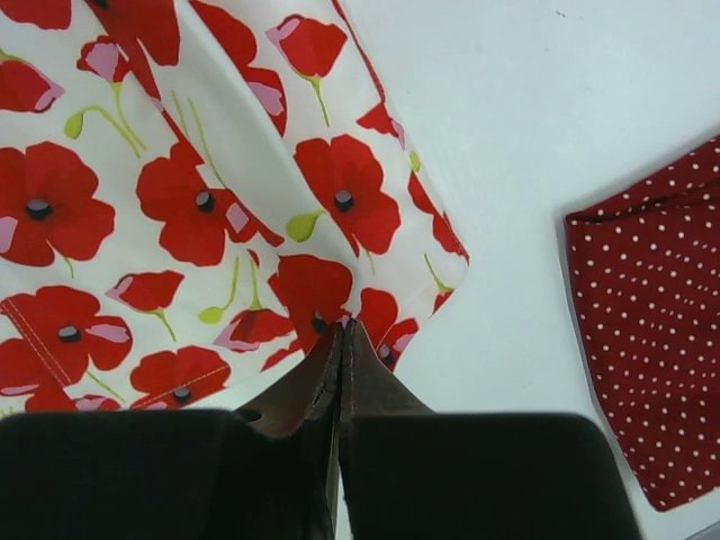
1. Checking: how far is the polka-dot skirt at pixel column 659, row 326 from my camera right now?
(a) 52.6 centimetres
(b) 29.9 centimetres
b
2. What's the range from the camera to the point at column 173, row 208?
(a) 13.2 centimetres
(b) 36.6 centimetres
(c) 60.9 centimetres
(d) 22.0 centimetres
d
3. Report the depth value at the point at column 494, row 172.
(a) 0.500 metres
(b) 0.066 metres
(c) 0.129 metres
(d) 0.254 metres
d
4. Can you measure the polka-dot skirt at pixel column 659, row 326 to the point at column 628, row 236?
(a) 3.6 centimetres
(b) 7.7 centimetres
b
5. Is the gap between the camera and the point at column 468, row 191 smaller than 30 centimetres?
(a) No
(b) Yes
b
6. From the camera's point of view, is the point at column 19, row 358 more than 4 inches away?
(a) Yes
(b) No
a
